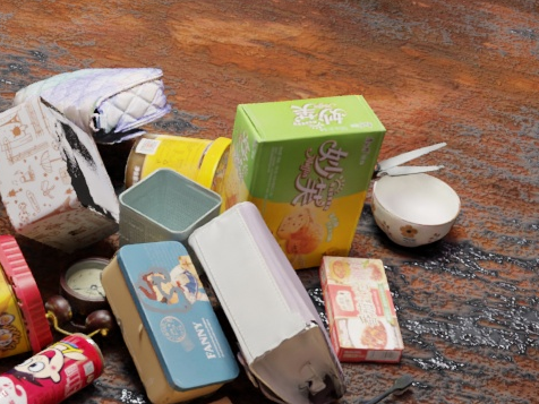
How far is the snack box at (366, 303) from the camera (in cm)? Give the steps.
Edge pixels: (352, 257), (370, 362)
Actual size: about 12.4 cm
Size in pixels = sqrt((370 - 352)^2 + (362 - 257)^2) = 107 px
Focal length: about 1040 px
Depth = focal length * actual size / size in pixels = 1040 * 12.4 / 107 = 120.5 cm
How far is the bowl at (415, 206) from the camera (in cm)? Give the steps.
Edge pixels: (372, 210), (460, 210)
Actual size: about 11.2 cm
Size in pixels = 460 - 372 = 88 px
Depth = focal length * actual size / size in pixels = 1040 * 11.2 / 88 = 132.4 cm
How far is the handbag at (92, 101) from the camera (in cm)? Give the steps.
Edge pixels: (15, 105), (170, 106)
Actual size: about 19.7 cm
Size in pixels = sqrt((170 - 15)^2 + (106 - 105)^2) = 155 px
Depth = focal length * actual size / size in pixels = 1040 * 19.7 / 155 = 132.2 cm
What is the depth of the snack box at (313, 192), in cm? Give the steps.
Edge pixels: (302, 99), (302, 269)
Actual size: about 19.7 cm
Size in pixels = 269 - 99 = 170 px
Depth = focal length * actual size / size in pixels = 1040 * 19.7 / 170 = 120.5 cm
